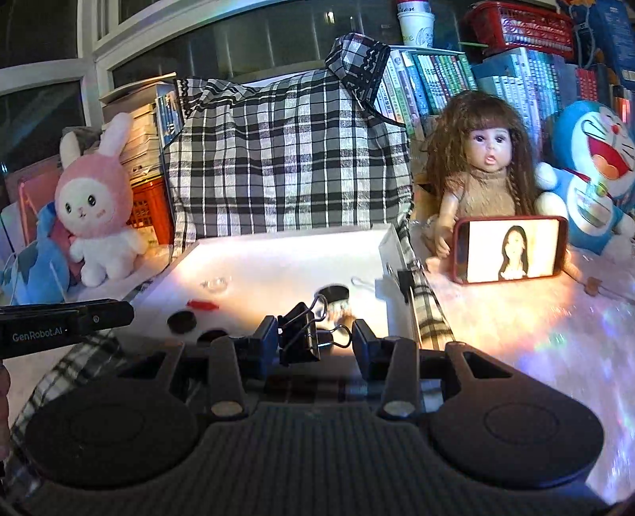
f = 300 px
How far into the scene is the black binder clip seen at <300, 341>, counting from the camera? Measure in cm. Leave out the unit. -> 13.6
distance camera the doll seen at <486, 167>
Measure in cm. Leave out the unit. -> 31.9
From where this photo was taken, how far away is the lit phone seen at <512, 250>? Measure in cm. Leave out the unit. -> 29.4
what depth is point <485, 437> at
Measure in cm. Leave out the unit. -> 4.2
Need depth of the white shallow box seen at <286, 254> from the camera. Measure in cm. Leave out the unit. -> 41.8
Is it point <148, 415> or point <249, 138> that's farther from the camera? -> point <249, 138>
